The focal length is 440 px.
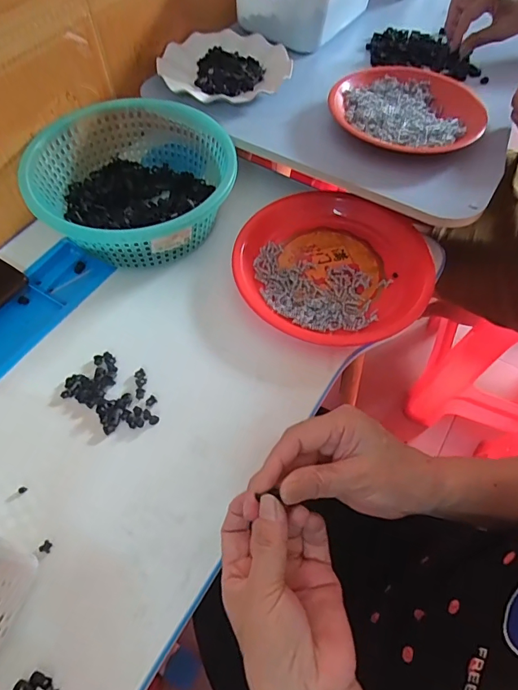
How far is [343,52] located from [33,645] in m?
0.89

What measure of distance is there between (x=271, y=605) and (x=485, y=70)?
2.738 feet

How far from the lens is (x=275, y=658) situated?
0.787 feet

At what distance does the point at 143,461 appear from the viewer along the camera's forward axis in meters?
0.42

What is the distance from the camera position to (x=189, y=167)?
0.63 metres

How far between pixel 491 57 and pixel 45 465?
2.886 ft

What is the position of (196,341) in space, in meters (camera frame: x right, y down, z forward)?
(-0.071, -0.003, 0.497)

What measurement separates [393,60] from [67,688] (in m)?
0.86

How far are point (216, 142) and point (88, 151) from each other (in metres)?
0.18

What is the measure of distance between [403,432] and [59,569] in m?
0.95

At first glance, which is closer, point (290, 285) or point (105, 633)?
point (105, 633)

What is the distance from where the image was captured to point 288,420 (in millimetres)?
444

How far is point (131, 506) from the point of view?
0.41 meters

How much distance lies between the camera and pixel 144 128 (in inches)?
24.22

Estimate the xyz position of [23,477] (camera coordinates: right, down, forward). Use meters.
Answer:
(-0.225, 0.127, 0.421)

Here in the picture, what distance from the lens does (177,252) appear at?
0.53 metres

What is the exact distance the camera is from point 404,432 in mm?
1153

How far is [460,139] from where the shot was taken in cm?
55.0

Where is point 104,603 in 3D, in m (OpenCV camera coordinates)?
(-0.127, 0.213, 0.363)

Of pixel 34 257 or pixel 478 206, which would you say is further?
pixel 34 257

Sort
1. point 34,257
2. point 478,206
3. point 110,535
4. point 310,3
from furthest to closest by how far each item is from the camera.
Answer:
1. point 310,3
2. point 34,257
3. point 478,206
4. point 110,535

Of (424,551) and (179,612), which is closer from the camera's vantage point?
(179,612)

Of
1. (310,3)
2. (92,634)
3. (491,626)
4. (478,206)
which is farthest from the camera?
(310,3)
